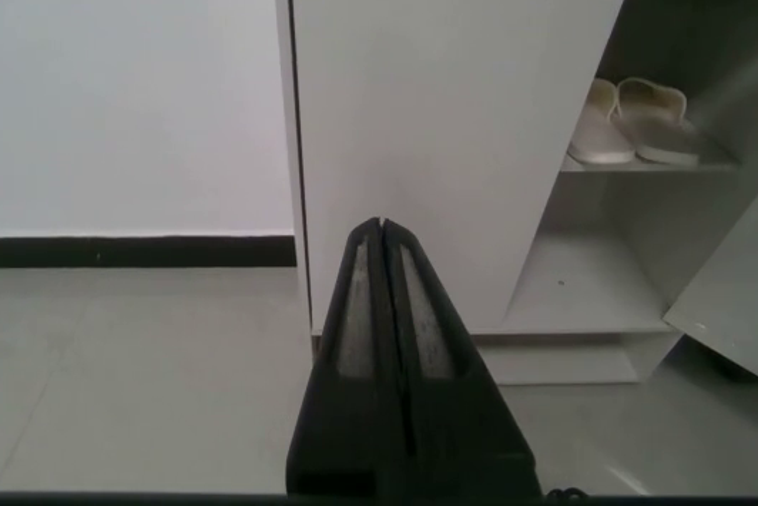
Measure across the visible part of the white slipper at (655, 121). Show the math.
True span ≈ 8.9 cm
Edges: (617, 121), (684, 121)
Span in the image = 684 - 617 = 67 px
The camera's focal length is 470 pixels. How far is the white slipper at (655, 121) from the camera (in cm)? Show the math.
Distance from the camera = focal length * true span / span in the image = 470 * 8.9 / 67 = 62.4 cm
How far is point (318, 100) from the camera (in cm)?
42.0
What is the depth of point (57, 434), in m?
0.73
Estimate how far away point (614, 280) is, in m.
0.75
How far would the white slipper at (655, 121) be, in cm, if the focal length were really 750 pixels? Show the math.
Distance from the camera = focal length * true span / span in the image = 750 * 8.9 / 67 = 99.6 cm
